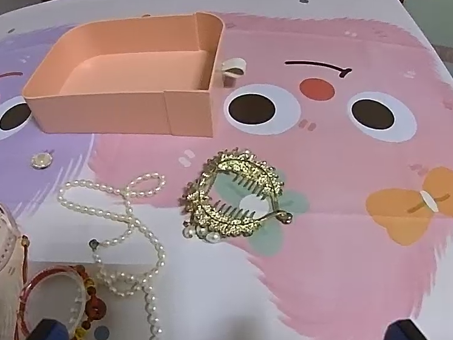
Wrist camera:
required jaw opening for the gold hair comb at (211, 221): 7.5 centimeters
further back: the gold hair comb at (211, 221) or the pink organizer at (136, 73): The pink organizer
line length the pink organizer at (136, 73) to the gold hair comb at (211, 221): 19.7 centimeters
